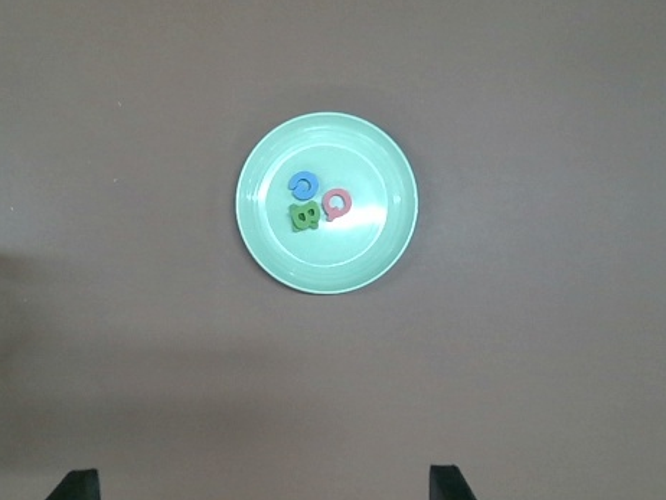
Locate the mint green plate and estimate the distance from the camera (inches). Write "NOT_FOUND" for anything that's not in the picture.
(371, 235), 25 inches
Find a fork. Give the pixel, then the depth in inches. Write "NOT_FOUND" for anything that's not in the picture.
NOT_FOUND
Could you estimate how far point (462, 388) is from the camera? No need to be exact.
25 inches
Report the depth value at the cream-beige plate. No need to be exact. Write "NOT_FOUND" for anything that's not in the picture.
NOT_FOUND
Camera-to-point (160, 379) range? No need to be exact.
24 inches
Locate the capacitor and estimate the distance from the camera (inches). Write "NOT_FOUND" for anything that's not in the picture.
NOT_FOUND
